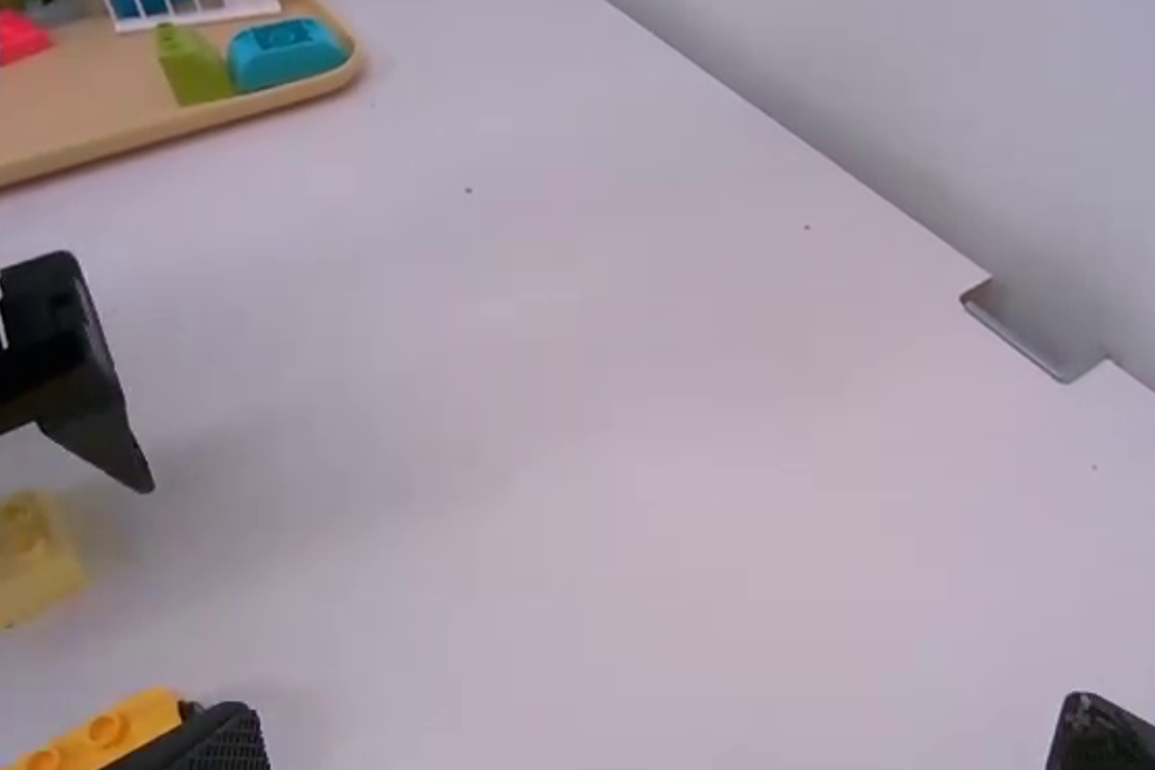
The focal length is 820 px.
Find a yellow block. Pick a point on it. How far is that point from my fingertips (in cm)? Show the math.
Where the fingertips would meet: at (655, 743), depth ≈ 9.5 cm
Yellow block: at (23, 562), depth ≈ 26.1 cm
Ahead = object depth − fingertip depth = 26.1 − 9.5 = 16.6 cm
Right of the fingertips ≈ -20.3 cm
Down from the fingertips ≈ 0.3 cm
Total distance = √(ahead² + right² + down²) = √(16.6² + (-20.3)² + 0.3²) = 26.2 cm
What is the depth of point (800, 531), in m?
0.304
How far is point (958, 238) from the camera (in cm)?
43.5
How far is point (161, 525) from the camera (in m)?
0.294
